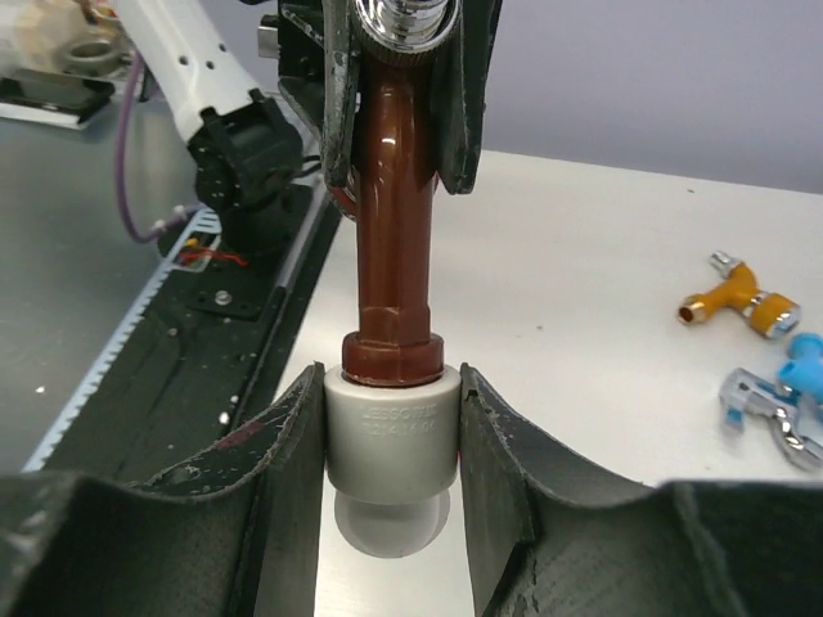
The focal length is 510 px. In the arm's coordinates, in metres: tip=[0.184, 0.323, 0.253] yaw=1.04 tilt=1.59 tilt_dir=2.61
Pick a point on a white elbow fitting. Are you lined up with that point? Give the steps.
White elbow fitting: at (392, 436)
Going straight down, the gripper lands at: (398, 381)
Error right in the image ≈ -0.003 m
Error up in the image ≈ -0.025 m
Image right, in the arm's axes = (cos(yaw), sin(yaw)) = (cos(1.04), sin(1.04)) = (0.506, 0.862)
Image up, in the arm's axes = (-sin(yaw), cos(yaw)) = (-0.862, 0.506)
Move = error right × image right + error up × image up = -0.003 × (0.506, 0.862) + (-0.025) × (-0.862, 0.506) = (0.020, -0.015) m
Target = tip + move = (0.184, 0.323) + (0.020, -0.015) = (0.204, 0.308) m
Distance to move = √(0.020² + (-0.015)²) = 0.025 m
Lined up (within 0.02 m)? 0.025 ≥ 0.02, so no
